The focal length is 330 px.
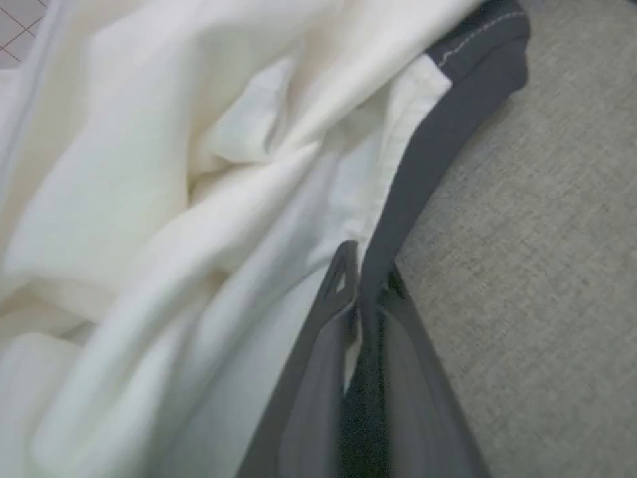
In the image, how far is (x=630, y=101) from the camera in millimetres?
86

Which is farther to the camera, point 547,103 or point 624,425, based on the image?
point 547,103

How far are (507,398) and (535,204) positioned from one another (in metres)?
0.053

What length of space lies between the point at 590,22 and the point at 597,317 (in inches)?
3.85

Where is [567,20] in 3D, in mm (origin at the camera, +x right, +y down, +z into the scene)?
(85, -75, 99)

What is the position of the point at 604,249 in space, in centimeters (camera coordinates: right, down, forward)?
(7.6, 0.3, 7.9)

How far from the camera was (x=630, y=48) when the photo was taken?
0.090m

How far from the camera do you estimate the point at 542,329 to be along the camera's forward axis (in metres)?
0.079

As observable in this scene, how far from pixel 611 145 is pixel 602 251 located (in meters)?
0.033

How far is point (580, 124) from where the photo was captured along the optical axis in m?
0.089

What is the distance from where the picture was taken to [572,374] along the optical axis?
0.247 feet

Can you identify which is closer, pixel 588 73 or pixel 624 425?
pixel 624 425

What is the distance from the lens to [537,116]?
0.304ft

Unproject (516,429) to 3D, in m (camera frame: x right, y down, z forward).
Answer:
(0.048, 0.047, 0.075)

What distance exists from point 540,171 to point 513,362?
5.5 cm

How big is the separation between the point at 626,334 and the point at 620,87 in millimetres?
74

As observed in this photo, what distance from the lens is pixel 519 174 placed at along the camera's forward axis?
0.294 feet

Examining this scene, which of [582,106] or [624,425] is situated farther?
[582,106]

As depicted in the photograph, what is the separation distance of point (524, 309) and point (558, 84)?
0.072m

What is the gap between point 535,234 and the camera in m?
0.085

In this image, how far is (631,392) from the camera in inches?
2.79
